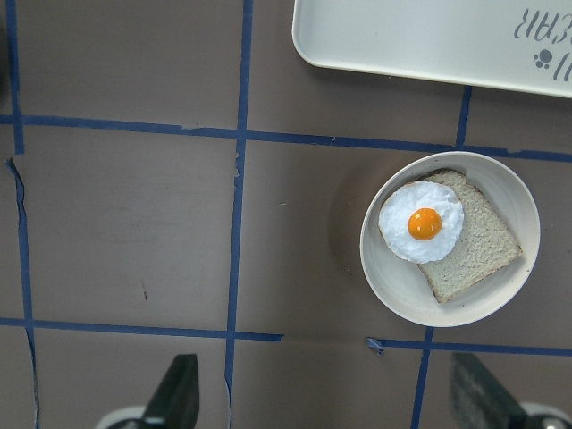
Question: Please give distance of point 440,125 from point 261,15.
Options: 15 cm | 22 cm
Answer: 22 cm

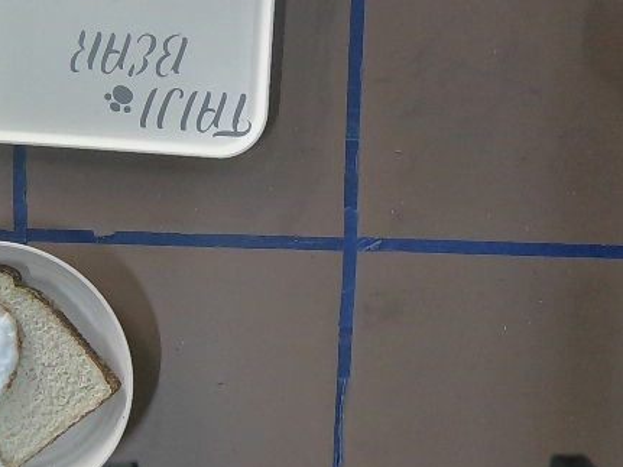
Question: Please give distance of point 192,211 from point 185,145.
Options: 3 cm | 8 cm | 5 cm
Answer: 5 cm

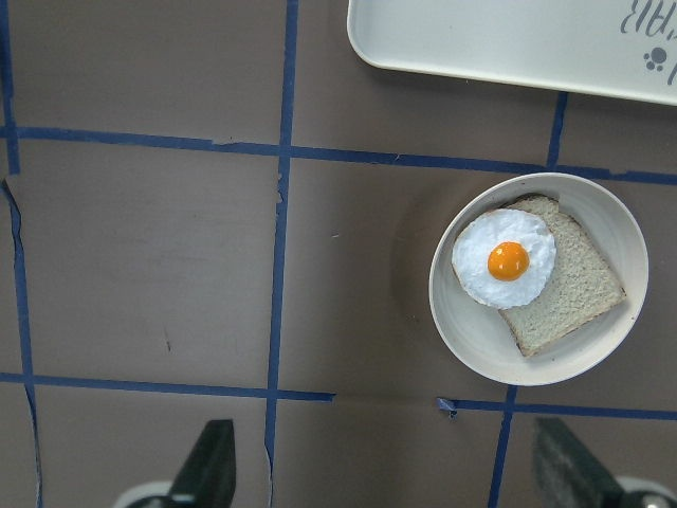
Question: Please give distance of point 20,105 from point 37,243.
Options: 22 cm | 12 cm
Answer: 12 cm

